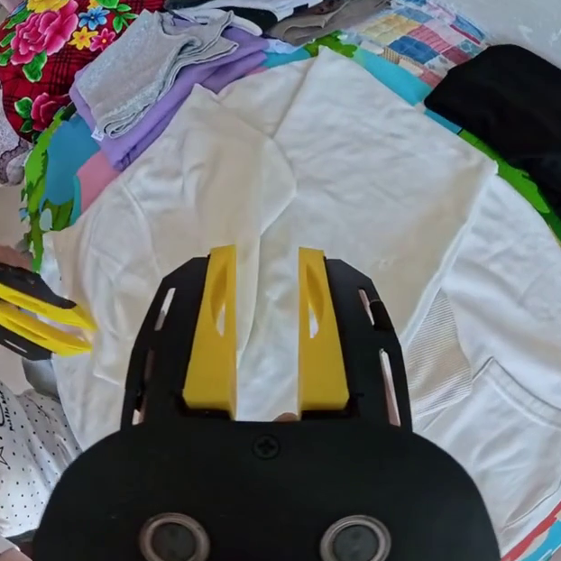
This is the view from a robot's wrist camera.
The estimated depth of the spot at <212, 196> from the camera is 0.257 m.
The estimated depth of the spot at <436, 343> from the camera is 0.204 m.
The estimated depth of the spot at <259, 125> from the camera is 0.290 m.
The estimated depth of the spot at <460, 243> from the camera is 0.202 m.
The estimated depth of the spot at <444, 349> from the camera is 0.200 m.
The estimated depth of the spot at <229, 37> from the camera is 0.276 m.
